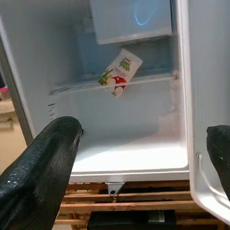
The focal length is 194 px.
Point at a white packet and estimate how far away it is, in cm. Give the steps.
Location: (119, 72)
Endpoints: (110, 86), (132, 53)
Apparent size = √((132 - 110)² + (86 - 53)²) = 40 px
Physical size ≈ 11.2 cm
Depth = focal length × physical size / apparent size = 194 × 11.2 / 40 = 54.3 cm
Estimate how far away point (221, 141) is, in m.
0.087
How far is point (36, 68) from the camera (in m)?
0.497
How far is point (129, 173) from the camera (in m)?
0.469
